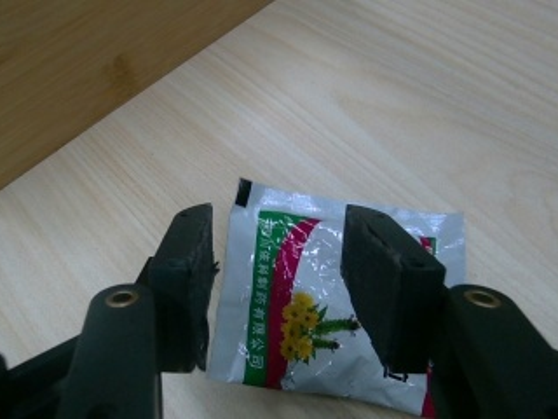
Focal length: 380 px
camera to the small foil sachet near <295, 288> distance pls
127 mm
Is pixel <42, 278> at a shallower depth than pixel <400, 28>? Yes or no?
Yes
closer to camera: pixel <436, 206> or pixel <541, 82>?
Pixel <436, 206>
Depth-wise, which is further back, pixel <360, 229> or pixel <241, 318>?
Pixel <241, 318>
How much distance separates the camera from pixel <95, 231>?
147 mm
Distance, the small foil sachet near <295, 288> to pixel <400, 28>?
147 mm
